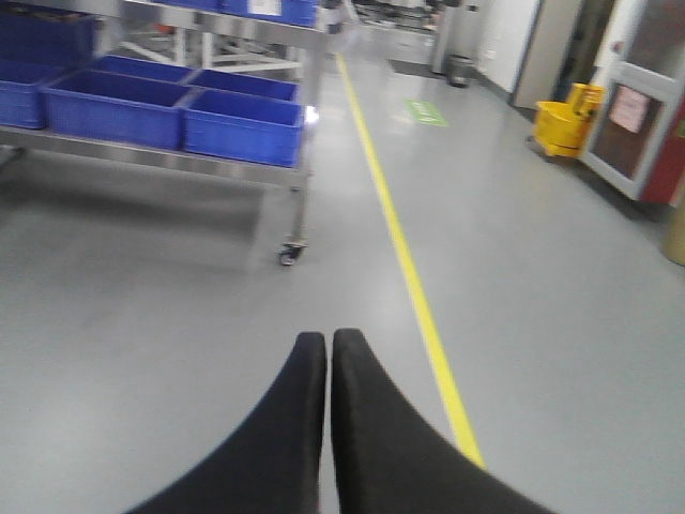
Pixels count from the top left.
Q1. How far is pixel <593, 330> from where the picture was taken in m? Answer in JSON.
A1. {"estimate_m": 1.98}

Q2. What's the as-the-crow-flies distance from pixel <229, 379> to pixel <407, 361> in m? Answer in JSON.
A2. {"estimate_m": 0.55}

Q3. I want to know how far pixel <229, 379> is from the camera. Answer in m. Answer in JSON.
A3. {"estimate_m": 1.48}

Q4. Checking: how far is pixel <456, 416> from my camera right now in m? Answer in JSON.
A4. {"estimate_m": 1.49}

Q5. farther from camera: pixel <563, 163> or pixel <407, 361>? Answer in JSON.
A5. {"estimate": "pixel <563, 163>"}

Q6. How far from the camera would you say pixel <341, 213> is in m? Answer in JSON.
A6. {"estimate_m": 2.52}

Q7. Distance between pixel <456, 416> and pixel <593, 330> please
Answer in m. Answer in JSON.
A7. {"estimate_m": 0.81}

